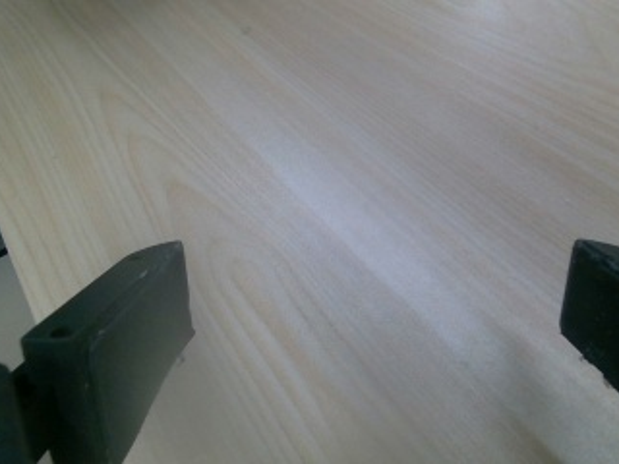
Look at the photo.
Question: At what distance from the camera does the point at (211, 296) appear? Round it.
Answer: 6 inches

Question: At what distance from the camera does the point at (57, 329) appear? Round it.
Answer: 3 inches

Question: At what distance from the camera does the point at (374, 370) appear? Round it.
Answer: 5 inches

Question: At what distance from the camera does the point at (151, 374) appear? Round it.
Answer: 3 inches

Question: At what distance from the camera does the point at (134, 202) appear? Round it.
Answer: 7 inches

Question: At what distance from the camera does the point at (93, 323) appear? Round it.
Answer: 3 inches

